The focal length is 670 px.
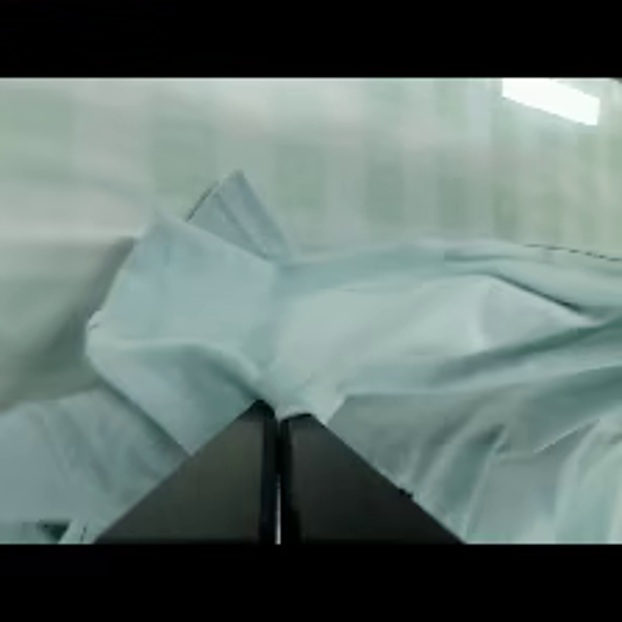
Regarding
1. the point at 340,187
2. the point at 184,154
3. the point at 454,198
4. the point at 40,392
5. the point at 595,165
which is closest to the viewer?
the point at 40,392

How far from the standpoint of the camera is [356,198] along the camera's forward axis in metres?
0.420

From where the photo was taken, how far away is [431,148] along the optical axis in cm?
47.7

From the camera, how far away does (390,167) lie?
0.445 meters

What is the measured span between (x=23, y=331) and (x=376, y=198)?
9.60 inches

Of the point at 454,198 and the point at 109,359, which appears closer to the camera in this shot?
the point at 109,359

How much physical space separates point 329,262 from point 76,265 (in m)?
0.155

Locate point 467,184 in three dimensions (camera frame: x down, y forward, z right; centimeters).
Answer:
(-10.4, 50.5, 13.5)

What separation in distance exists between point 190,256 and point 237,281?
3.0cm

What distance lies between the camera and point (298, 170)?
38.8 centimetres

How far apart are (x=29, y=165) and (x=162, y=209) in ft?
0.211

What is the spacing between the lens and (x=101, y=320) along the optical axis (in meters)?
0.297

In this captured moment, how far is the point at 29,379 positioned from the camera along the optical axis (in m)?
0.275

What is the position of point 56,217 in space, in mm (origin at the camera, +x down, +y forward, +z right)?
(-45, 289, -101)

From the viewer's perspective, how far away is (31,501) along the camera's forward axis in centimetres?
27.0

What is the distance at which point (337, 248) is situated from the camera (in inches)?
16.02

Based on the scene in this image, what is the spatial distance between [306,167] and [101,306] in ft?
0.514

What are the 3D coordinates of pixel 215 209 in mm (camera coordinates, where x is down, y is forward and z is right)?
(-58, 345, -38)

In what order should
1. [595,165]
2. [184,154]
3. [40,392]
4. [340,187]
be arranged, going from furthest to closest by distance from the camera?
[595,165] → [340,187] → [184,154] → [40,392]

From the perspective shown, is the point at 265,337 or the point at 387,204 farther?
the point at 387,204

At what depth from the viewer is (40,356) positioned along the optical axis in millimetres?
279

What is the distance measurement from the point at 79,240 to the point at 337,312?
0.158 m

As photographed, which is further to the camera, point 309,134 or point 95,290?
point 309,134
